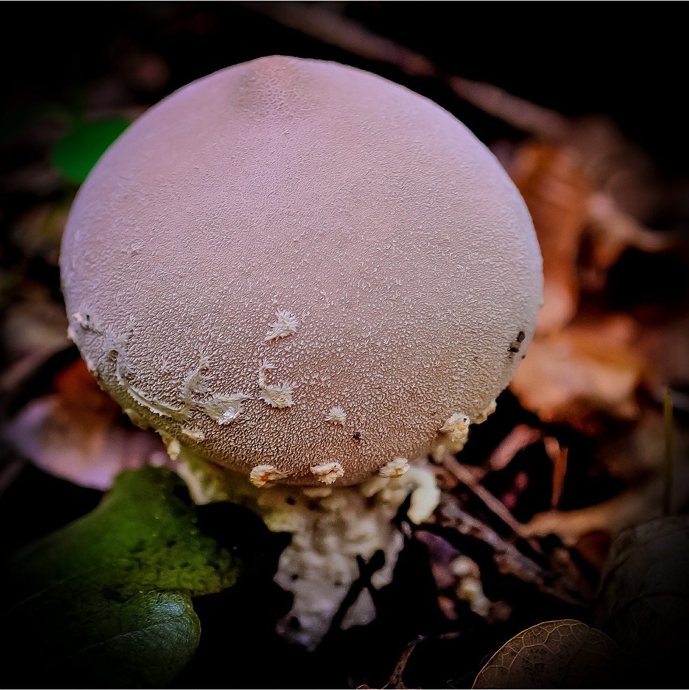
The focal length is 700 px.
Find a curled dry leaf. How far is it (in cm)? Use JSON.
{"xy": [555, 223], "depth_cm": 15.7}
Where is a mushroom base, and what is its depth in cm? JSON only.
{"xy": [322, 537], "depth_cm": 10.0}
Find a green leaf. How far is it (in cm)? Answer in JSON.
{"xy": [85, 146], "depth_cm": 14.9}
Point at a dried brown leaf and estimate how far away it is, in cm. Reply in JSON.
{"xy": [583, 372], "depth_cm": 14.1}
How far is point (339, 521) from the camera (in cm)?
10.0
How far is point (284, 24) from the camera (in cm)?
16.5
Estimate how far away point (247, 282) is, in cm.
8.4
